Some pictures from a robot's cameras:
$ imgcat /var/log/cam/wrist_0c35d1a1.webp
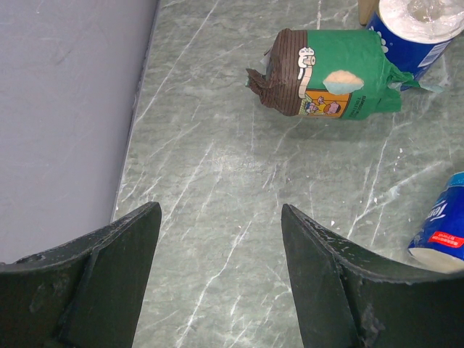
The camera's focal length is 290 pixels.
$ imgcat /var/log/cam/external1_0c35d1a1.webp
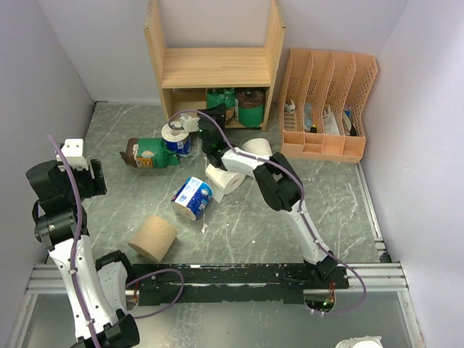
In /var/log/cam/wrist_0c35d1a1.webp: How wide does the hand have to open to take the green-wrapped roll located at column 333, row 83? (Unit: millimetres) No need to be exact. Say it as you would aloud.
One hundred seven millimetres.

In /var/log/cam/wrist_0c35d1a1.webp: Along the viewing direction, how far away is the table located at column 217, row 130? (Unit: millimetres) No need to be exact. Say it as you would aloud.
Four hundred thirty-six millimetres.

